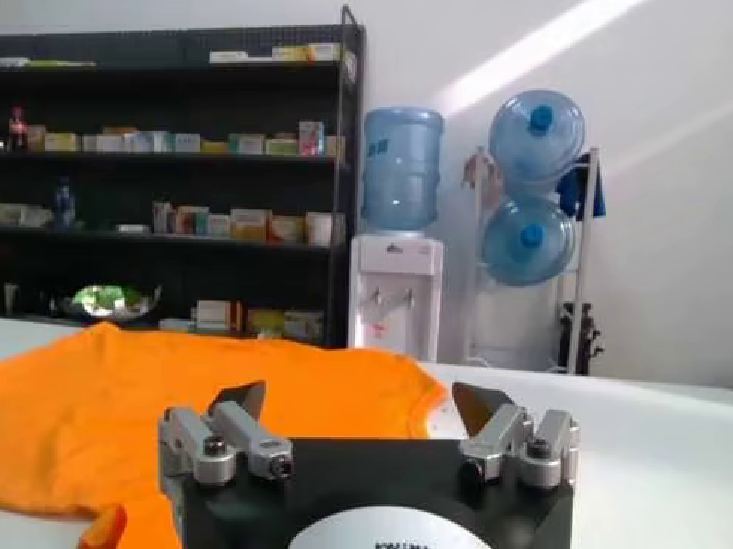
(1) How far away does the shirt at <139, 396> sit from the point where this was shot? Roughly is fine.
Solution: Around 0.5 meters.
(2) Can you tell if the spot at <603, 452> is closer to the camera than the spot at <176, 185>? (Y/N)
Solution: Y
(3) The spot at <700, 361> or the spot at <478, 152>, which one's closer?
Solution: The closer one is the spot at <478, 152>.
(4) What distance separates the spot at <36, 88> from the camera? Roughly is fine.
Solution: Maybe 2.0 meters.
(5) Give me the depth of the spot at <281, 103>. Roughly is fine.
Solution: I'd say 1.9 meters.
(6) I need to know: is the spot at <285, 190> over 0.8 meters from the camera? (Y/N)
Solution: Y
